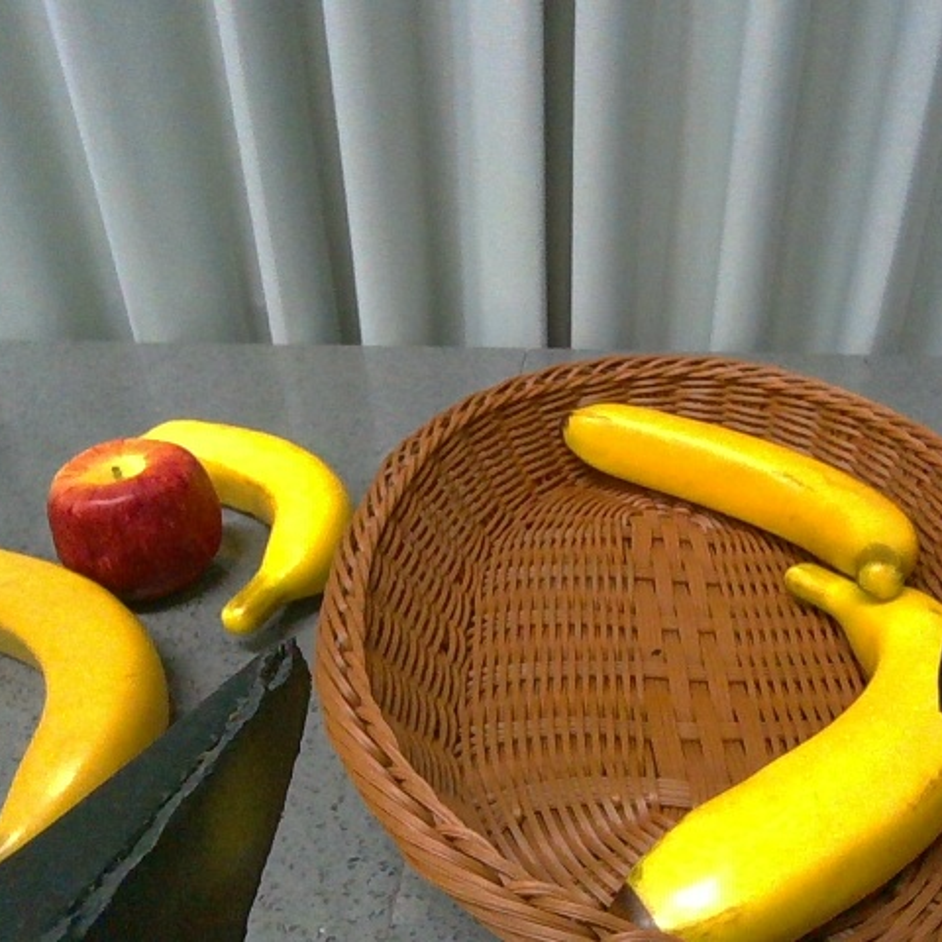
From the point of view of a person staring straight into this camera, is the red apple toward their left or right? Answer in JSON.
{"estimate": "right"}
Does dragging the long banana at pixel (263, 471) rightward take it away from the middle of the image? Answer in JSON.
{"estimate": "no"}
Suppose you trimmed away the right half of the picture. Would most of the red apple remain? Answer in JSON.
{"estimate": "yes"}
